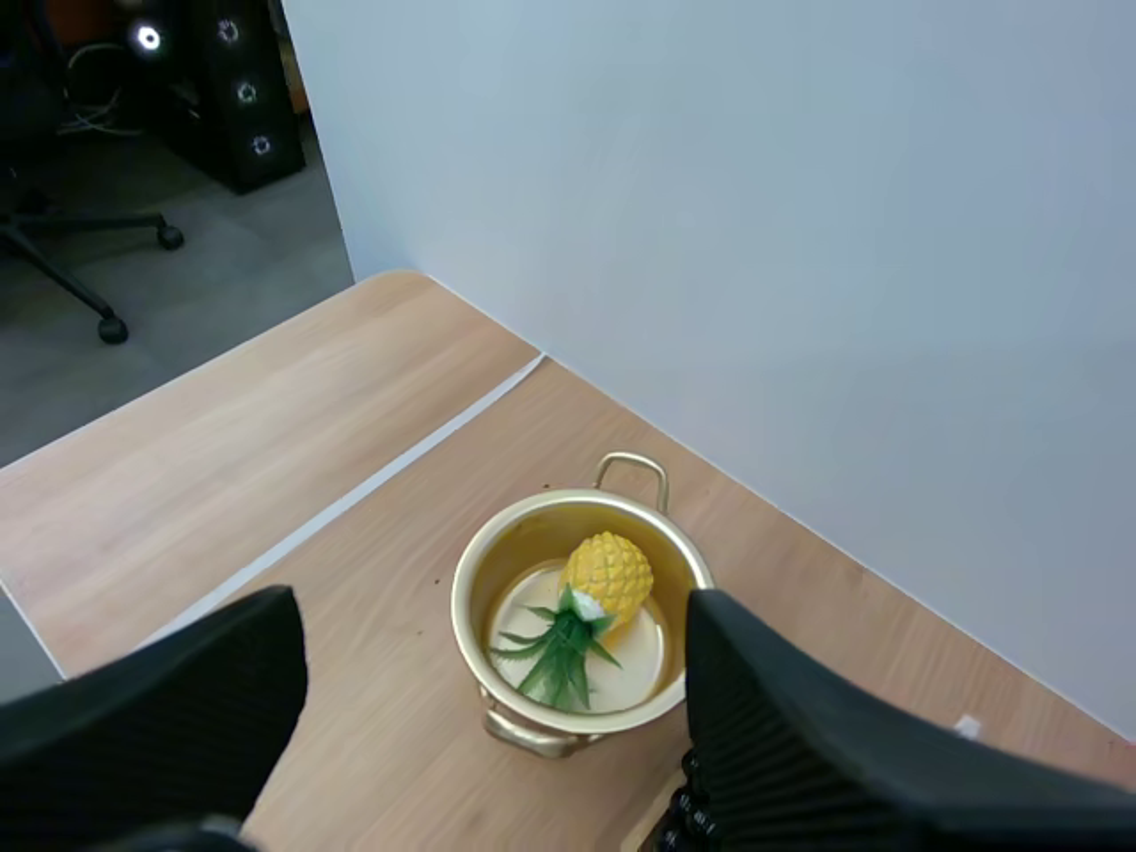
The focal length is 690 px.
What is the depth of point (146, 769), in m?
0.076
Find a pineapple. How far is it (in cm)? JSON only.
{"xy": [606, 577], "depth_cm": 45.0}
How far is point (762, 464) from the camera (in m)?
0.552
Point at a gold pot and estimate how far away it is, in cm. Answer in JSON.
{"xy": [542, 528], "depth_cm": 48.5}
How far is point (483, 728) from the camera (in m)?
0.439
